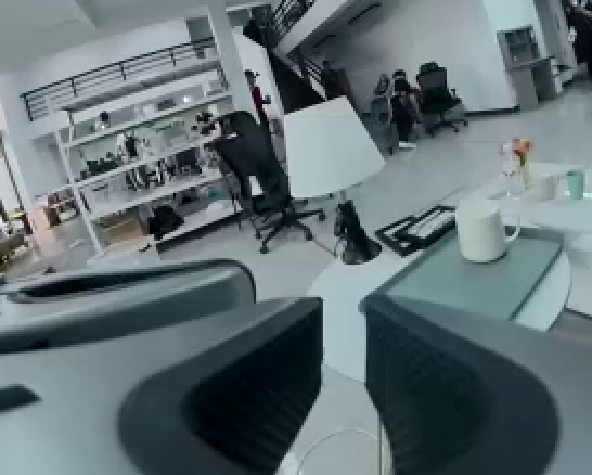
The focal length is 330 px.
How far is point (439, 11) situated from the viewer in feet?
12.891

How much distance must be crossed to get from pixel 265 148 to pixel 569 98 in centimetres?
425.0

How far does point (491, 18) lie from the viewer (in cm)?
333.1

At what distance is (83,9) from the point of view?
2.522m

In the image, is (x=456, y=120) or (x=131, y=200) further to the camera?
(x=456, y=120)

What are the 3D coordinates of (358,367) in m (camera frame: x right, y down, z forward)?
(0.082, 0.182, 0.457)

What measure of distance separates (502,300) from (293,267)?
1888 millimetres

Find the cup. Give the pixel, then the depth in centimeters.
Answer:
(482,226), 50.8 centimeters

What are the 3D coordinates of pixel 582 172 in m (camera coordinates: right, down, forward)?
(0.983, -0.161, 0.872)

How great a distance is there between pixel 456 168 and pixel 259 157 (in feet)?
6.200

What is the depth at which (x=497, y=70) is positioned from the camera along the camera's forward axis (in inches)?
145.13

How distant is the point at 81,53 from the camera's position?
12.312ft

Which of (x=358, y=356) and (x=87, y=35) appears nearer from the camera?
(x=358, y=356)

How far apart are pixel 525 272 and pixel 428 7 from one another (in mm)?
5392

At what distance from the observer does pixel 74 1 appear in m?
2.314

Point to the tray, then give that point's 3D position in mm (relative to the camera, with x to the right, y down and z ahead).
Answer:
[473,280], at (292, 85, 515)

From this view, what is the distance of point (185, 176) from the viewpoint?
375.1 cm

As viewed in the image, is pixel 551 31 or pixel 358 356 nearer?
pixel 358 356

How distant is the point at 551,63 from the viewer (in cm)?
331.0
